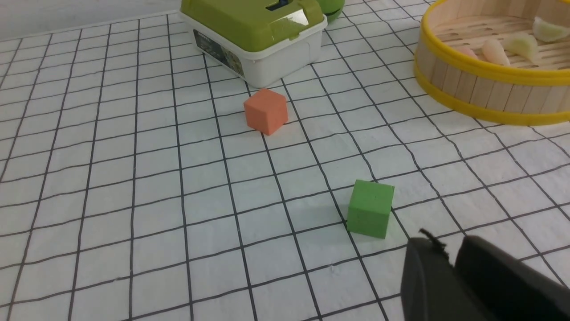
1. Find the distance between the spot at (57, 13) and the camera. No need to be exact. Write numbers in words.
Seventy-four centimetres
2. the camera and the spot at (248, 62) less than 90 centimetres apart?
Yes
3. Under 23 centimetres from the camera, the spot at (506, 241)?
No
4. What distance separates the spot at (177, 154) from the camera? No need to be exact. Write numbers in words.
Forty-five centimetres
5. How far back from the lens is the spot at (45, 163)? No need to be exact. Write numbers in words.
Forty-six centimetres
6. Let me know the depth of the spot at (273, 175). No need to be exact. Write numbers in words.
Forty-two centimetres
